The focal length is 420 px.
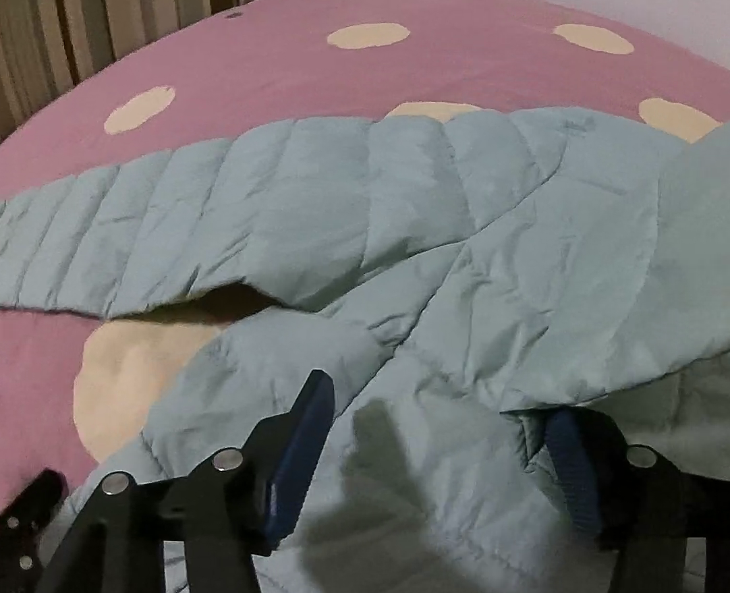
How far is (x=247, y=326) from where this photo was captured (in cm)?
16.8

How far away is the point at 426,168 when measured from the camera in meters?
0.233

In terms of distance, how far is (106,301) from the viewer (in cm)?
21.4

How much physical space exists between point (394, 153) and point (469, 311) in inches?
4.74

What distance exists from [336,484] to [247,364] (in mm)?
56

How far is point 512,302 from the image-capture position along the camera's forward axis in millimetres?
175

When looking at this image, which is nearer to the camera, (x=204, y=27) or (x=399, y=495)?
(x=399, y=495)

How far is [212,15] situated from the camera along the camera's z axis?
2.226 feet

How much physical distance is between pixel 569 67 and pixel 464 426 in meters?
0.381

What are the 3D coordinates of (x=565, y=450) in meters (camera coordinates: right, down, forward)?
(0.047, 0.039, 0.088)

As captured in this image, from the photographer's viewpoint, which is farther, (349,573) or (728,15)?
(728,15)

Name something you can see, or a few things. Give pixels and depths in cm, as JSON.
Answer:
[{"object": "pale blue-green quilted jacket", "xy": [498, 241], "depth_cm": 19.8}]

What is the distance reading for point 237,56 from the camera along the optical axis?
456 millimetres

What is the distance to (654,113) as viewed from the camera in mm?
275

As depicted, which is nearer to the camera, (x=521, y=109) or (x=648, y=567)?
(x=648, y=567)

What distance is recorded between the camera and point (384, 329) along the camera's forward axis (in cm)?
17.0

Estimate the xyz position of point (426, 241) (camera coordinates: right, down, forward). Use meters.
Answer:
(0.029, -0.027, 0.199)

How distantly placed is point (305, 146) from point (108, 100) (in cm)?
42.4
